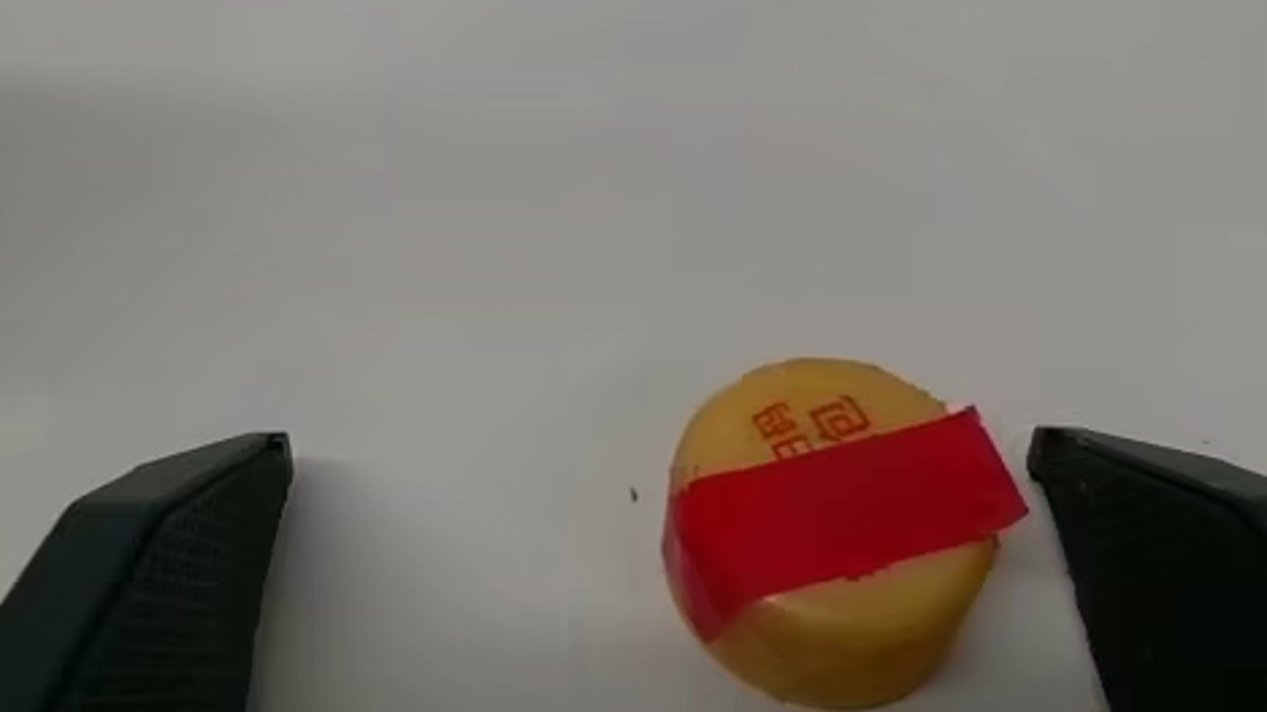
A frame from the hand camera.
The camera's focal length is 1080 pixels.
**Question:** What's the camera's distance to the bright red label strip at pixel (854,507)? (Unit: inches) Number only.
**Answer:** 3.5

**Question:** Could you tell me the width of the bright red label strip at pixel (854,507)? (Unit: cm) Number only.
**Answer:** 1.1

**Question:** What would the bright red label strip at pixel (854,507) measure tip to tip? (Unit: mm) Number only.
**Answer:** 30

